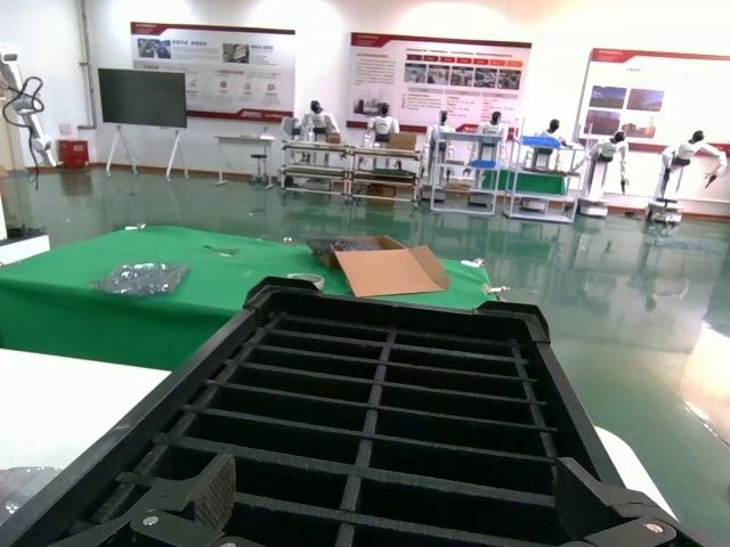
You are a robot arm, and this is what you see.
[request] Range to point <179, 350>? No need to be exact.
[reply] Depth: 34 in.
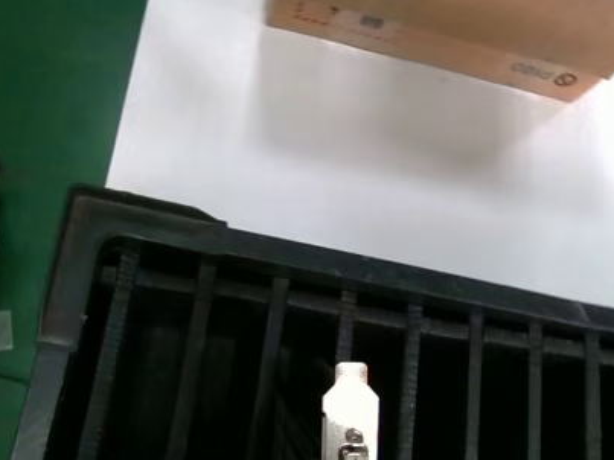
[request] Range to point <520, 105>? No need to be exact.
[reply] Depth: 22 in.
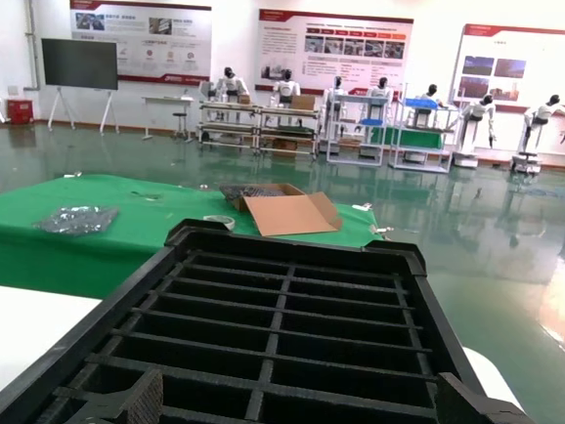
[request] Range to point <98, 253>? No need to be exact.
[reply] Depth: 32 in.
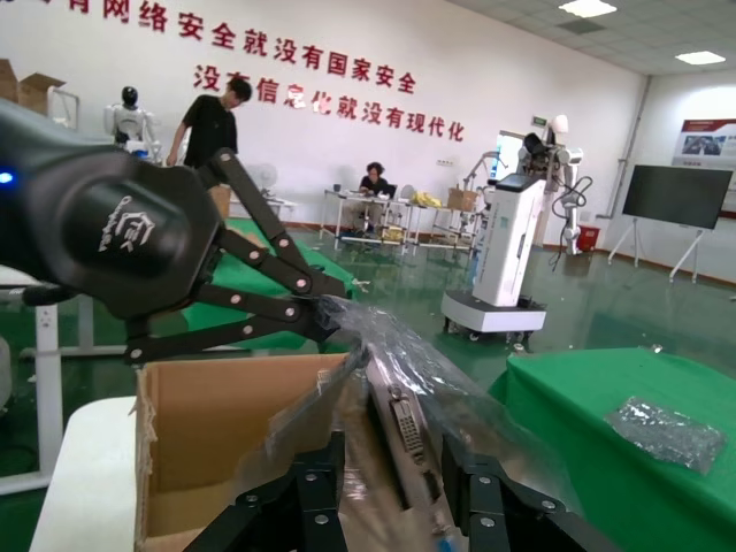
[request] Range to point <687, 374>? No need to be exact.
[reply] Depth: 46 in.
